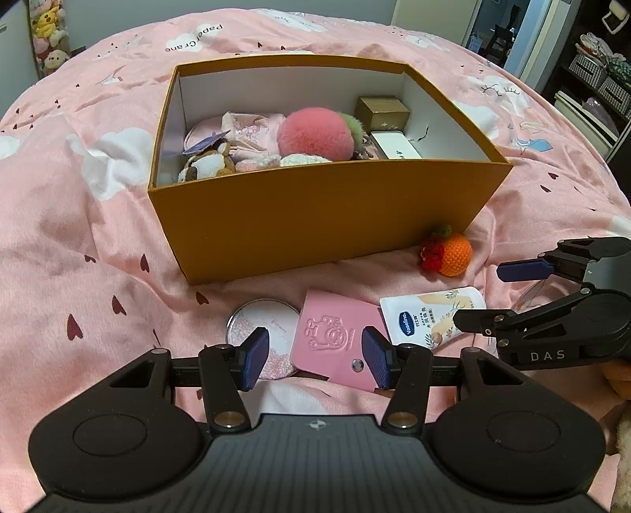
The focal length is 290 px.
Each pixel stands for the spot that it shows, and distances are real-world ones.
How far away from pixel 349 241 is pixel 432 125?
20.0 cm

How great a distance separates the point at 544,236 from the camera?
0.24 metres

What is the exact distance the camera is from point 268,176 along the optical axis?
0.542 ft

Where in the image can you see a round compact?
[260, 320]

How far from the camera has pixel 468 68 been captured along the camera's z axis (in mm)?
698

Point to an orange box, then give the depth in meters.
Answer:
(316,221), 0.215 meters

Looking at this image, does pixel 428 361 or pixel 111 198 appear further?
pixel 111 198

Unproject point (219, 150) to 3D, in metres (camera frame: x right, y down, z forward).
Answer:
(-0.089, -0.102, 0.244)

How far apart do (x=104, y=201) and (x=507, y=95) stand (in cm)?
82.3

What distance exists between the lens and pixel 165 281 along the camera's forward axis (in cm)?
22.0

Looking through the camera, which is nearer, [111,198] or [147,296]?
[147,296]

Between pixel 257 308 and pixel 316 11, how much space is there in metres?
2.21

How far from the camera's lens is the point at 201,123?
0.31 meters

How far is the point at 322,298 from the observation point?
24.6 cm

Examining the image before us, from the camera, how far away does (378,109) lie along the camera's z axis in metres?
0.33

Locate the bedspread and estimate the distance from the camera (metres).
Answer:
(79, 237), 0.169 metres

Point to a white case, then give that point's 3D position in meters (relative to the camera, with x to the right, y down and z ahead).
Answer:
(396,144), at (0.102, -0.152, 0.345)

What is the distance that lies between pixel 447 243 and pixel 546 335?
14.5 centimetres

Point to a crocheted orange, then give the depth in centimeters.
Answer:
(454, 253), 25.6 centimeters

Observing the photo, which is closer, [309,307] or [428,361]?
[428,361]

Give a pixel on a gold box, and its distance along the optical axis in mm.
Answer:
(383, 113), 335 mm

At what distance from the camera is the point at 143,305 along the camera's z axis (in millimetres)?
192

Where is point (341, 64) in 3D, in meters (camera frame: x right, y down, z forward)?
(0.030, -0.246, 0.302)
